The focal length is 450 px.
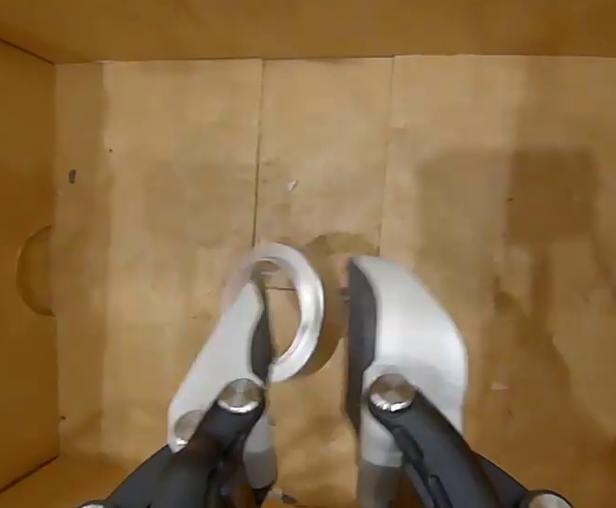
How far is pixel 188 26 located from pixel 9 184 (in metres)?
0.114

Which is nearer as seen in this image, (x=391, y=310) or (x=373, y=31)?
(x=391, y=310)

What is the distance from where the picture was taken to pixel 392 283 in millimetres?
109

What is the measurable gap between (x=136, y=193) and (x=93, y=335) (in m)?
0.080

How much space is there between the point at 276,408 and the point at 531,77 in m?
0.196

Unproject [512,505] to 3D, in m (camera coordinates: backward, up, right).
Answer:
(-0.066, -0.041, 0.032)

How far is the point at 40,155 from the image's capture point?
237 millimetres

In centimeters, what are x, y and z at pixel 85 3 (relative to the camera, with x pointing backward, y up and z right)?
(-16.9, 9.0, -8.1)

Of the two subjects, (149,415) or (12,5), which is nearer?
(12,5)

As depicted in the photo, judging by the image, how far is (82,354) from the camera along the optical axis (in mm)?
253

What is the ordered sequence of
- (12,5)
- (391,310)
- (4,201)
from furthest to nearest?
(4,201)
(12,5)
(391,310)

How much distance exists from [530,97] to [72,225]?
23.6cm

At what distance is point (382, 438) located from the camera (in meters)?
0.076

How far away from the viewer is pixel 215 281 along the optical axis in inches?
9.08

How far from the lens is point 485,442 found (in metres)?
0.198

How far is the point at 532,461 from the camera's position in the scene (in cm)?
19.3

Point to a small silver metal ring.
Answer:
(314,314)

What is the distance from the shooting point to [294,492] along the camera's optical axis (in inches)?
8.80
